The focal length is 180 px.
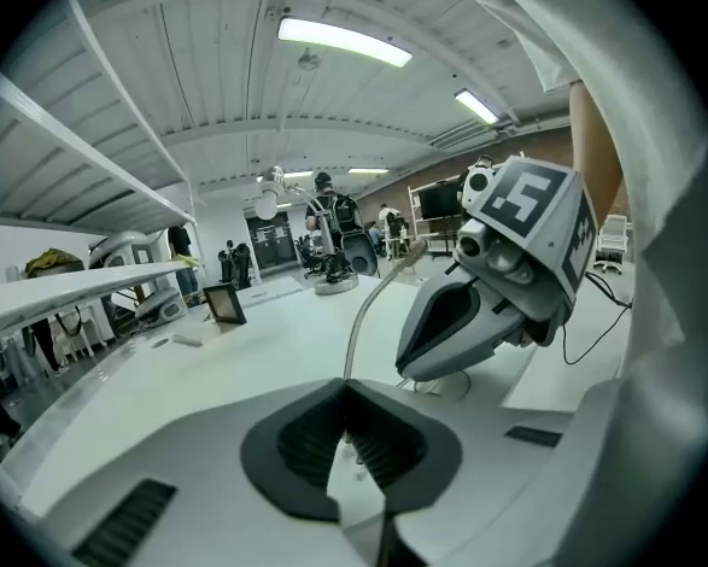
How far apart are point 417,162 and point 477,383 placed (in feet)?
18.624

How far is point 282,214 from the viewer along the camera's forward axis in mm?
4276

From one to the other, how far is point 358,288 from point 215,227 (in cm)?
494.1

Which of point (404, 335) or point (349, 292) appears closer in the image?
point (404, 335)

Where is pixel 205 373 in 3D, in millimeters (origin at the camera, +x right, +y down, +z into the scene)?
(-240, 148, 225)

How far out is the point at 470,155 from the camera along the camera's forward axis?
11.413 feet

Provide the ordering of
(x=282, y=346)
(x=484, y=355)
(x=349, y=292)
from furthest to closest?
(x=349, y=292) → (x=282, y=346) → (x=484, y=355)

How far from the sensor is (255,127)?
1.838 m

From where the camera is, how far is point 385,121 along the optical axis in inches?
103.92

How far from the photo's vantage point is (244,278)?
2240 mm

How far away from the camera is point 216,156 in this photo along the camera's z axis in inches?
90.75

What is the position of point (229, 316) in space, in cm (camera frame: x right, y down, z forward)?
(-33.2, 9.0, 42.2)

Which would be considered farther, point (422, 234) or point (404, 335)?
point (422, 234)

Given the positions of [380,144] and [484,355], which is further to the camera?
[380,144]

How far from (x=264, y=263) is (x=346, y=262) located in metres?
4.456

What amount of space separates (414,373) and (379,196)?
5.774 meters

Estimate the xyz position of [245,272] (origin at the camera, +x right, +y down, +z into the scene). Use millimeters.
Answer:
(-1487, -160, 2250)

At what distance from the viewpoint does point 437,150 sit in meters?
3.721

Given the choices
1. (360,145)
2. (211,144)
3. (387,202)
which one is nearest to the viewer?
(211,144)

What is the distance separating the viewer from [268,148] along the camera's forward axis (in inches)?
107.02

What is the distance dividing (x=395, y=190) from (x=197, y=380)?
5.702 metres

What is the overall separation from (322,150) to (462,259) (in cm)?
426.9

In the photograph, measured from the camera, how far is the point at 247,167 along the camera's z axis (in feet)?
10.161
